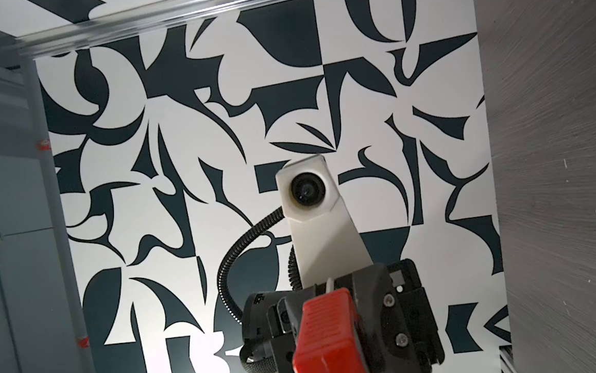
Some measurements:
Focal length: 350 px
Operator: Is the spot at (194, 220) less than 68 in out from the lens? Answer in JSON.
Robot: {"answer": true}
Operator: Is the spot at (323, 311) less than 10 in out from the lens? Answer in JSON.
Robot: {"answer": true}
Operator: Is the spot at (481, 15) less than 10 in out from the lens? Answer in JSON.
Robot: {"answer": false}
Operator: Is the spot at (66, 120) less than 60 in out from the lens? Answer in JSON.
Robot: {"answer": true}
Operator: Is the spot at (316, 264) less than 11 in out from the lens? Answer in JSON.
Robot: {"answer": true}
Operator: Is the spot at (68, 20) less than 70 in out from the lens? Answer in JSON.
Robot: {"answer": true}
